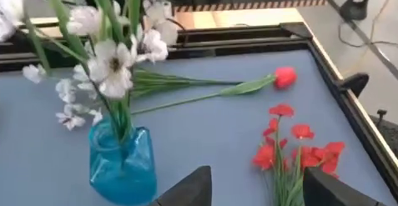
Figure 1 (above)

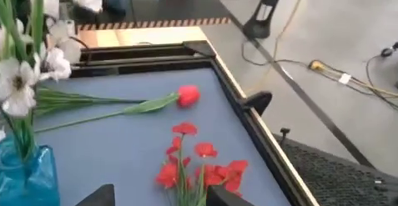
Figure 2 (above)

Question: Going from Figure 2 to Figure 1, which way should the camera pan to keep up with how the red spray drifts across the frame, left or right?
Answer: Right

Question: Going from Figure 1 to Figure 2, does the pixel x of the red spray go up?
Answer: No

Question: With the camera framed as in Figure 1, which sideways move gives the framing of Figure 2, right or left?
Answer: Right

